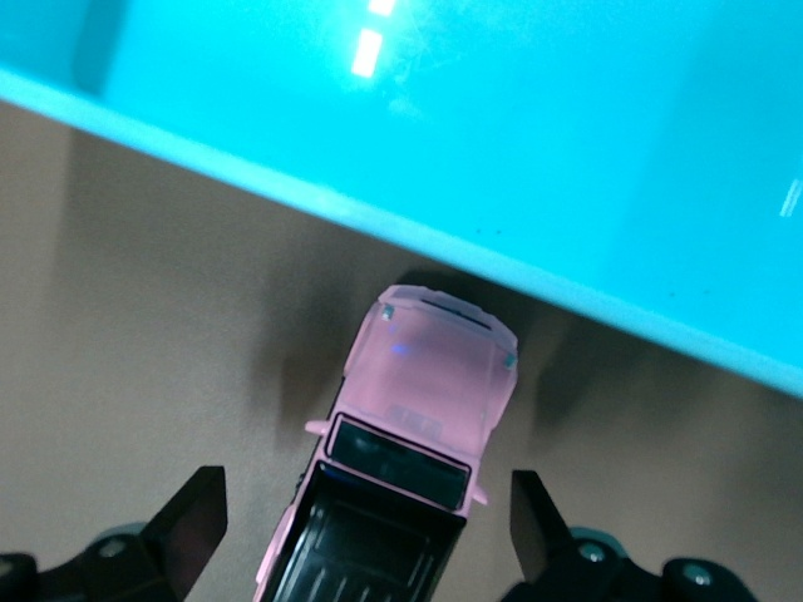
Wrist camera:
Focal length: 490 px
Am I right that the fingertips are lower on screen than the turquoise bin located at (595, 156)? Yes.
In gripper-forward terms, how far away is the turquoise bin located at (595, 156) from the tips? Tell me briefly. About 1.0 centimetres.
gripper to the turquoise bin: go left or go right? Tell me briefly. Right, judging by the image.
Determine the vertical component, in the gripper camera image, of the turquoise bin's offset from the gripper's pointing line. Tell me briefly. 10.9 centimetres up.
